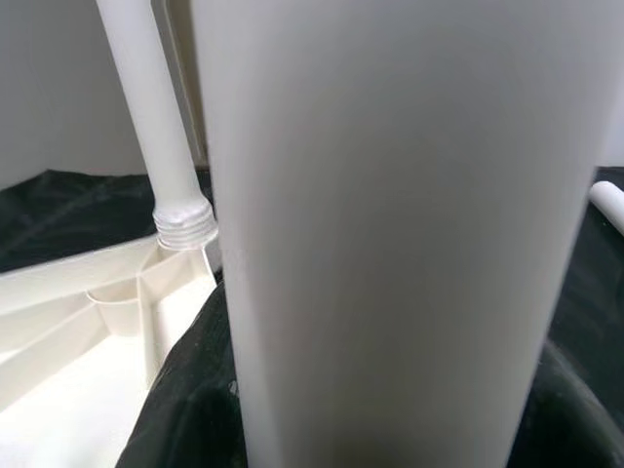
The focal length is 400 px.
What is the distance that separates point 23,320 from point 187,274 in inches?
4.36

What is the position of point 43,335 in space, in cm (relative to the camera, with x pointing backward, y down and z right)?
(-25.3, 6.9, -17.2)

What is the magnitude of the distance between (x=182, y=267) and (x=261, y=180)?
27.2 cm

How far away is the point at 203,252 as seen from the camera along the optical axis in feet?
0.972

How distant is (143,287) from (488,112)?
292 mm

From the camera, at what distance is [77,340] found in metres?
0.270

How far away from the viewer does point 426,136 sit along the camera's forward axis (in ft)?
0.143

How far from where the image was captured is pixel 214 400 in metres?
0.056

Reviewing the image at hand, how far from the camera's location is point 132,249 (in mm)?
313

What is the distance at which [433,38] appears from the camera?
40mm

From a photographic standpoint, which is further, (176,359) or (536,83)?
(176,359)

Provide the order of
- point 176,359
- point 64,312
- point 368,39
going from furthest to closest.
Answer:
1. point 64,312
2. point 176,359
3. point 368,39

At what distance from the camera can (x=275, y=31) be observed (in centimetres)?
4.3

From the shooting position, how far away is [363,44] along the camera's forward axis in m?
0.041

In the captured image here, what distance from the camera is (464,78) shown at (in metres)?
0.042

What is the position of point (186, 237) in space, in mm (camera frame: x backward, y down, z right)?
(-290, 6, -92)

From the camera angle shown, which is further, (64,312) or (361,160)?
(64,312)

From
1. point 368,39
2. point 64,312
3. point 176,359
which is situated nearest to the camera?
point 368,39

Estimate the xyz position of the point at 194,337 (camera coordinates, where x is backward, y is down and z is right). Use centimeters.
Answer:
(-6.5, 1.8, -1.9)

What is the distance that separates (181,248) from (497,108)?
0.279m

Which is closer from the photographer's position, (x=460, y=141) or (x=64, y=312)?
(x=460, y=141)
